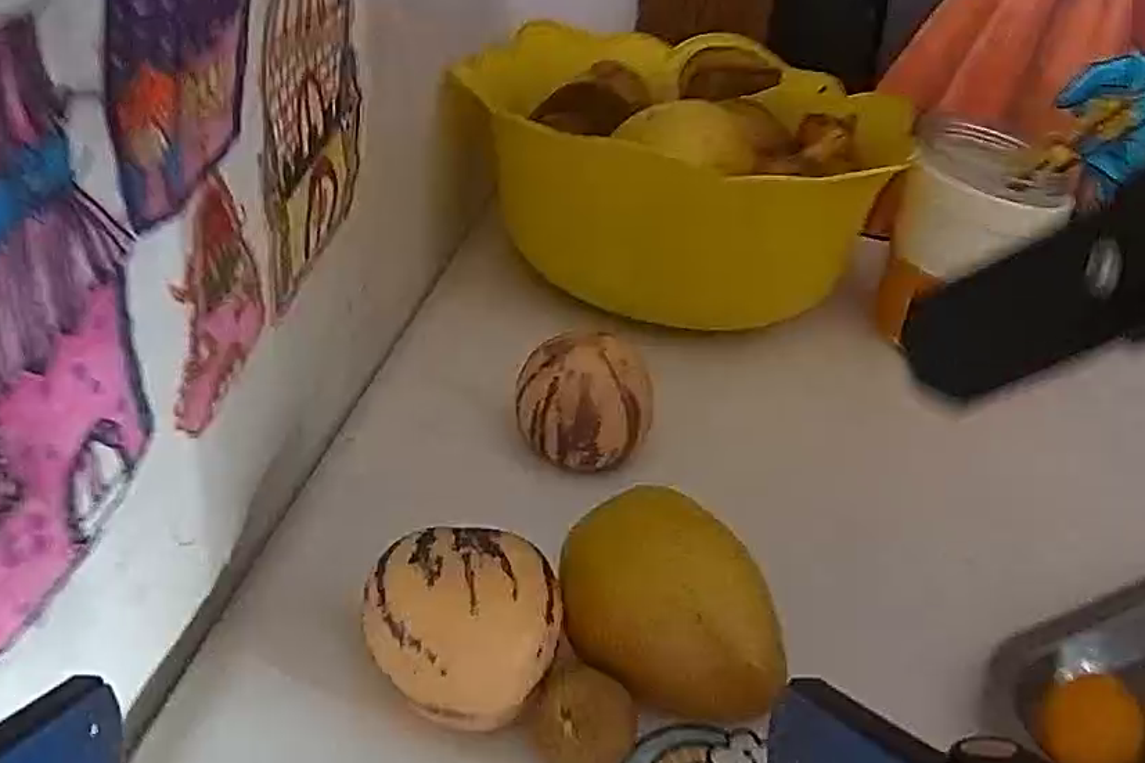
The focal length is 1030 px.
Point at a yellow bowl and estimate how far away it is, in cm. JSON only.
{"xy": [632, 230], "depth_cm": 39.9}
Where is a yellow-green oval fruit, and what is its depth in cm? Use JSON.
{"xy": [662, 593], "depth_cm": 25.7}
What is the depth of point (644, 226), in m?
0.395
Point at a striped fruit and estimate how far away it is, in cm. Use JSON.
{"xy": [586, 387], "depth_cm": 34.8}
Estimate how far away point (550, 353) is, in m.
0.360
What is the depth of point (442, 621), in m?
0.249
